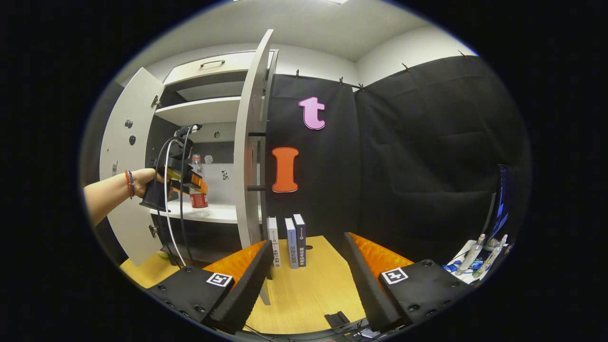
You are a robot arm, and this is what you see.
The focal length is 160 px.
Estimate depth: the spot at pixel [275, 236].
Approximately 52.9 centimetres
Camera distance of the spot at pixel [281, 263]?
Approximately 60.1 centimetres
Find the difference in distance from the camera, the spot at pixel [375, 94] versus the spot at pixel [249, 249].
Approximately 75.8 centimetres
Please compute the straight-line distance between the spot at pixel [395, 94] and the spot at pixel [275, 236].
Approximately 111.7 centimetres
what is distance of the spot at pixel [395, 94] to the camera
Approximately 71.8 centimetres
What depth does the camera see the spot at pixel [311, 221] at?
Approximately 90.0 centimetres
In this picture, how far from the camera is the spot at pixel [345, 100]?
Approximately 98.0 centimetres
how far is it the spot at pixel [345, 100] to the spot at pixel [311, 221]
Approximately 99.4 centimetres
